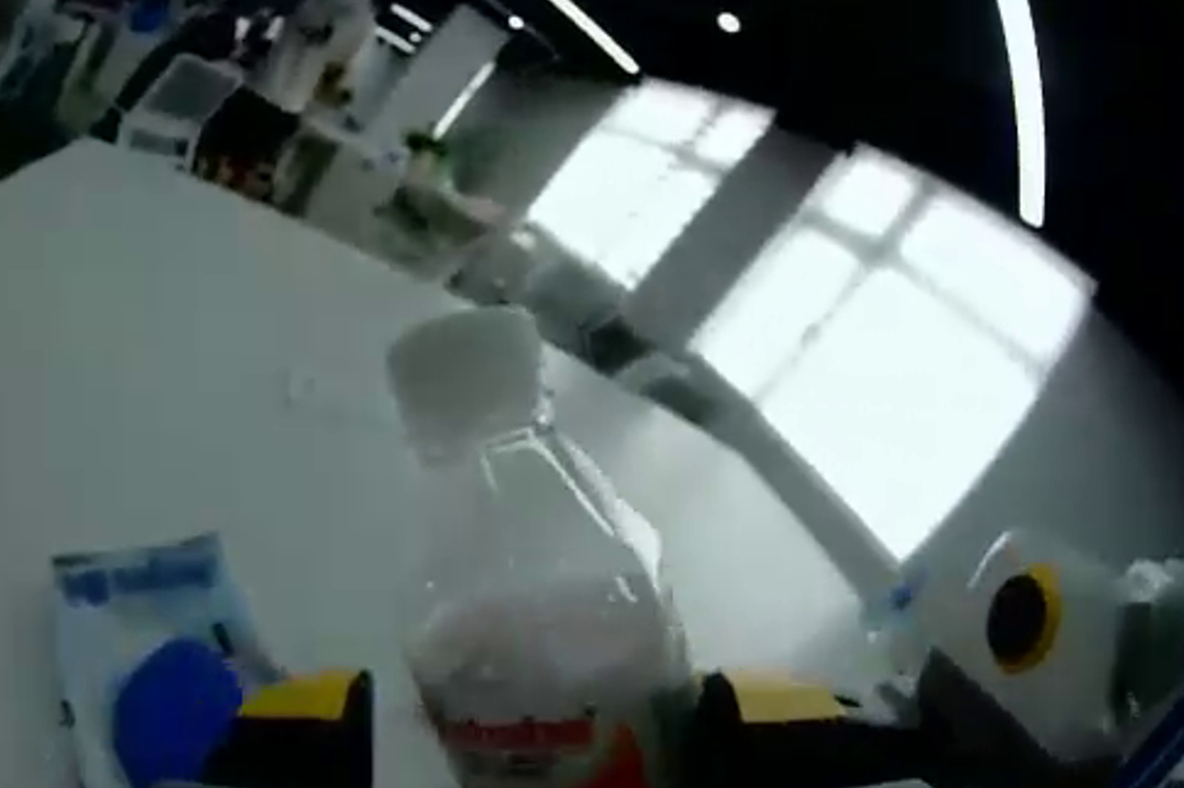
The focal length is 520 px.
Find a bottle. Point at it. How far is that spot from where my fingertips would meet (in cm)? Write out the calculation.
Where the fingertips would meet: at (528, 656), depth ≈ 12.4 cm
Bottle: at (546, 639), depth ≈ 8.5 cm
Forward = object depth - fingertip depth = 8.5 - 12.4 = -3.9 cm
Right of the fingertips ≈ 0.4 cm
Down from the fingertips ≈ -1.9 cm
Total distance = √(forward² + right² + down²) = √((-3.9)² + 0.4² + (-1.9)²) = 4.4 cm
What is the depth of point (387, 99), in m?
4.205
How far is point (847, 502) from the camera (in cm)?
211.2
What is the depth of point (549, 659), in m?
0.084
